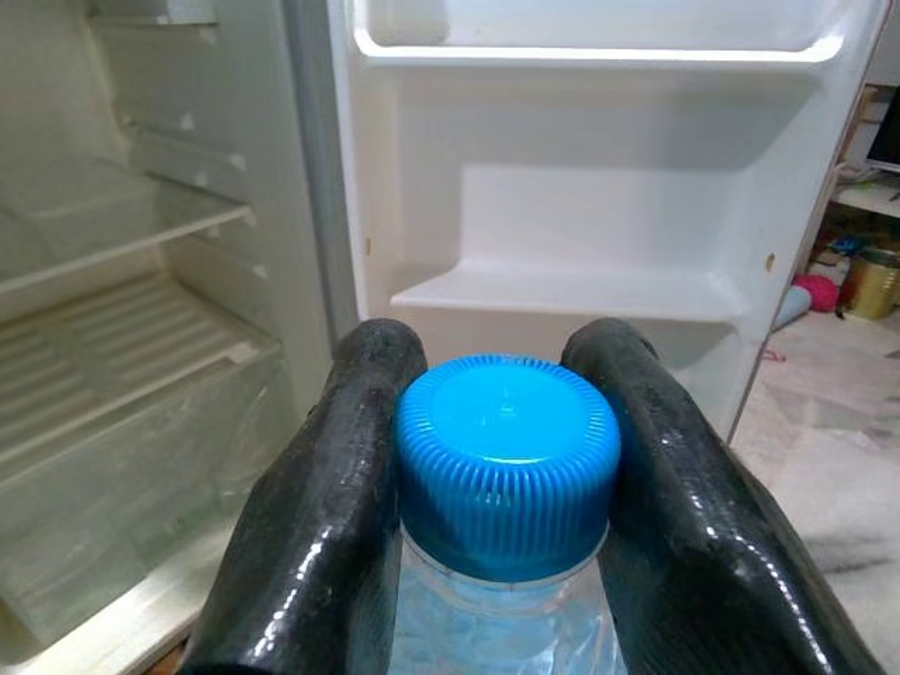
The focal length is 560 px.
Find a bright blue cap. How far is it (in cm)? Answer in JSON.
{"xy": [508, 442], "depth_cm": 6.8}
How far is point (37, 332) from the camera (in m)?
0.691
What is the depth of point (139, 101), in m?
0.670
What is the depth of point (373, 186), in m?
0.477
